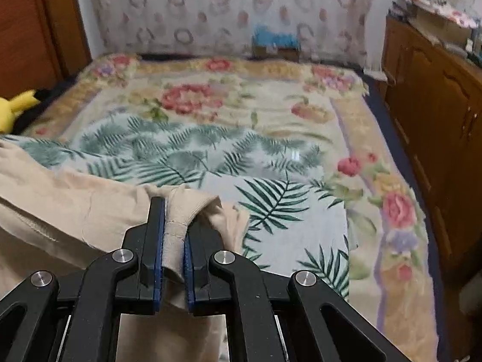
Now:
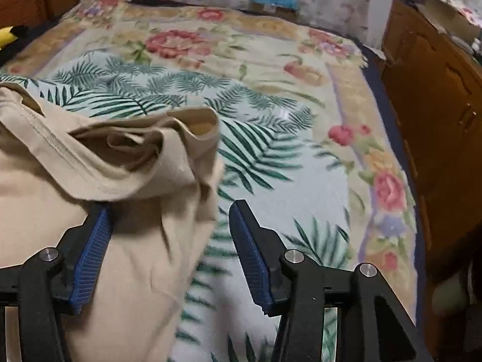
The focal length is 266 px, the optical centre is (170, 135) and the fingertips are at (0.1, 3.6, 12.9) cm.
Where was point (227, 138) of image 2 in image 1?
[249, 194]
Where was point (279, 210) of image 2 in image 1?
[294, 244]
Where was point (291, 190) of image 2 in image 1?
[302, 227]
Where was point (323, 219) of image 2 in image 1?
[328, 246]
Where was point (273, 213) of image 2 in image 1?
[289, 247]
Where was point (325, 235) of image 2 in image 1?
[330, 258]
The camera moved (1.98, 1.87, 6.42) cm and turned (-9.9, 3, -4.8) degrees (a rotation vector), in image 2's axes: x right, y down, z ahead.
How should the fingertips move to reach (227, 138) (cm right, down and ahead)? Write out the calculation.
Same point in image 1: (249, 194)
Lens distortion: too large to triangulate
Estimated depth ≈ 21.5 cm
Right of the camera = (x − centre x) × depth ÷ focal length = (227 − 170) × 21.5 ÷ 266 = 4.6 cm
Down from the camera = (y − centre y) × depth ÷ focal length = (138 − 135) × 21.5 ÷ 266 = 0.2 cm
From the fingertips = (right, down, depth) − fingertips = (4.6, 0.2, 21.5) − (0.1, 3.6, 12.9) = (4.5, -3.4, 8.6) cm
Would closing now pinch that exact spot? no
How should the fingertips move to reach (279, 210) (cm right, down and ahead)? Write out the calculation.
Same point in image 1: (294, 244)
Lens distortion: too large to triangulate
Estimated depth ≈ 16.7 cm
Right of the camera ≈ 7.6 cm
Down from the camera ≈ 5.1 cm
From the fingertips = (right, down, depth) − fingertips = (7.6, 5.1, 16.7) − (0.1, 3.6, 12.9) = (7.5, 1.5, 3.8) cm
Would closing now pinch that exact spot? no
